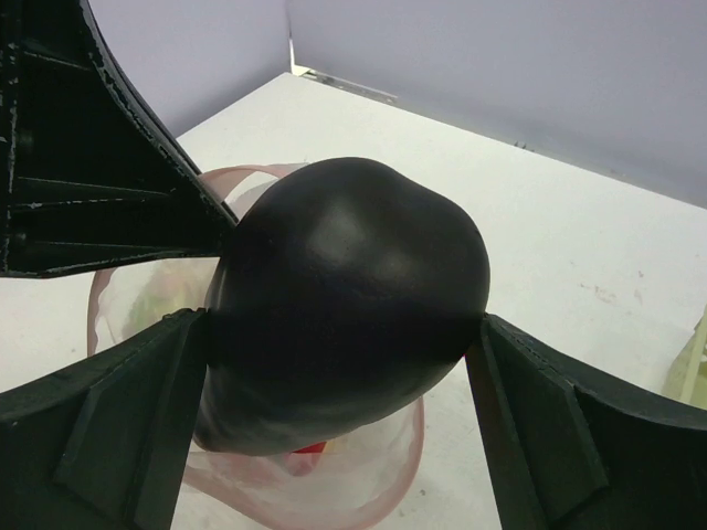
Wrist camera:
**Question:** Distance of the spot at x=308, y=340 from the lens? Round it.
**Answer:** 12 centimetres

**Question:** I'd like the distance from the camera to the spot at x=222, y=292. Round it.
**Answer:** 13 centimetres

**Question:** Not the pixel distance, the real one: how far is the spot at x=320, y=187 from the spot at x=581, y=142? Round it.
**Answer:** 64 centimetres

